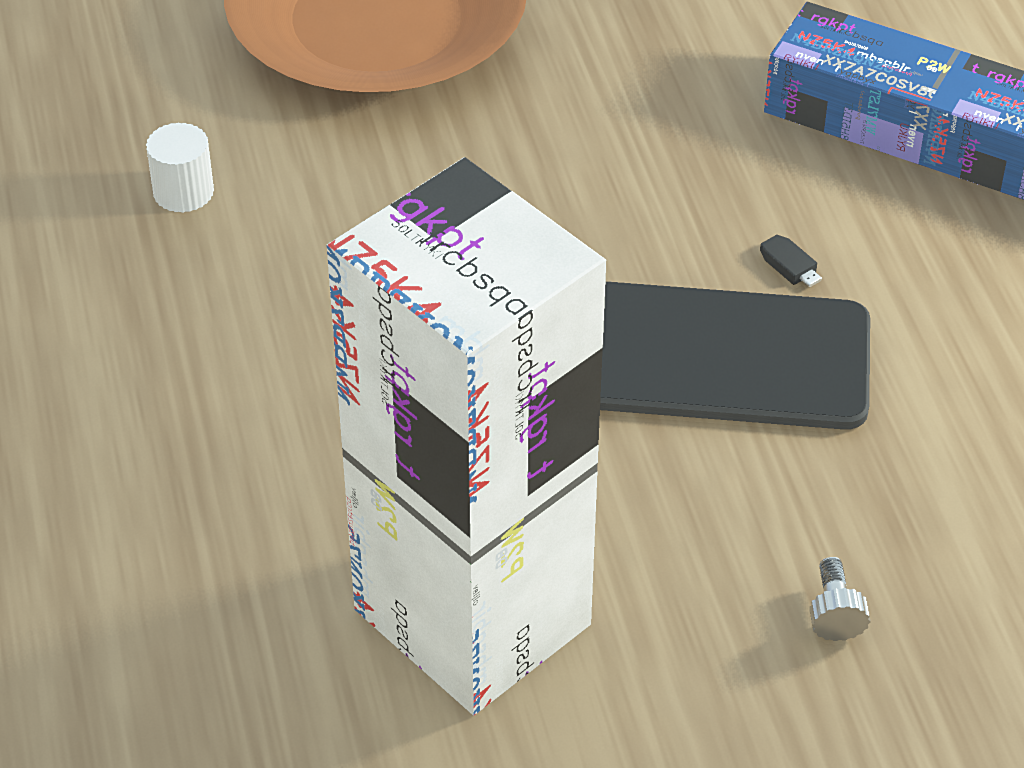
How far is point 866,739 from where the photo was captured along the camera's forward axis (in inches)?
39.07

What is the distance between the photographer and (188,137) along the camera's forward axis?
1.185 meters

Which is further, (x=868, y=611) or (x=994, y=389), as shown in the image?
(x=994, y=389)

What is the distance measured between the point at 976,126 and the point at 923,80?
1.48 inches

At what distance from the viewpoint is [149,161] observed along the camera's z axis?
3.884 ft

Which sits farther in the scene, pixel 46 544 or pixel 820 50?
pixel 820 50

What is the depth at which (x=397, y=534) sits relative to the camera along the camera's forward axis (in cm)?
96.1

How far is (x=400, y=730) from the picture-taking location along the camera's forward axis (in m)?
0.995

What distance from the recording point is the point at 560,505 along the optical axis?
950 millimetres

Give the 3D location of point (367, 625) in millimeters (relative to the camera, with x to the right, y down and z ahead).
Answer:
(-60, 101, 1030)

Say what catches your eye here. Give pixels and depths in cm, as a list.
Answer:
- plug (790, 260): 116.4 cm
- bolt (838, 605): 100.8 cm

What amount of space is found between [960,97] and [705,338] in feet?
0.610

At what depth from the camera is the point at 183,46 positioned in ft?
4.193

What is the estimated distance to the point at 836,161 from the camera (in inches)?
48.04

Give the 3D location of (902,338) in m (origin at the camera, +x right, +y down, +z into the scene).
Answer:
(0.180, -0.021, 1.140)

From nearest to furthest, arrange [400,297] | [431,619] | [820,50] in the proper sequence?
[400,297] → [431,619] → [820,50]

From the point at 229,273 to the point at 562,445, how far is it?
298mm

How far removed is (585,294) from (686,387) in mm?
244
